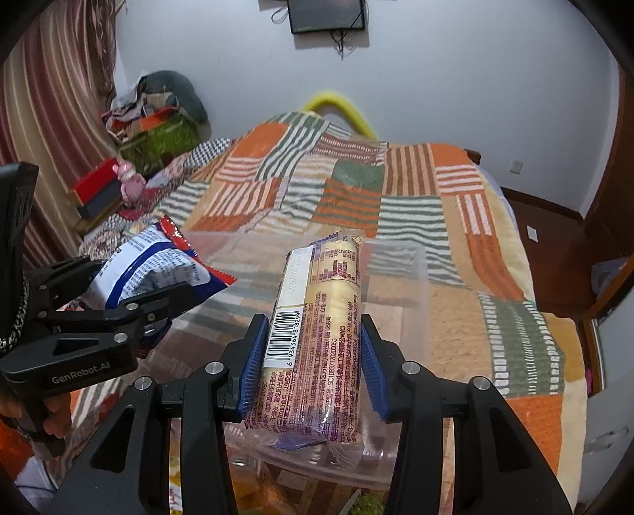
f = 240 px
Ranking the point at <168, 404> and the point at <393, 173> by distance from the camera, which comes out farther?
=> point at <393, 173>
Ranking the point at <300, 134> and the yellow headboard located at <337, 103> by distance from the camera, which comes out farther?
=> yellow headboard located at <337, 103>
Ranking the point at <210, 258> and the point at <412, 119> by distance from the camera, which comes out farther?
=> point at <412, 119>
